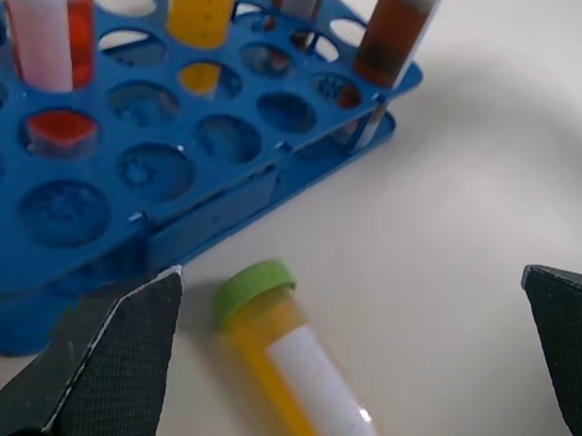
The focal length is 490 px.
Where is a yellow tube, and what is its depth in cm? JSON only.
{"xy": [266, 328], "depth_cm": 17.3}
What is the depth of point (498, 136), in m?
0.339
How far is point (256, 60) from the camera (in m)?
0.236
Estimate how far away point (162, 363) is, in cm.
8.9
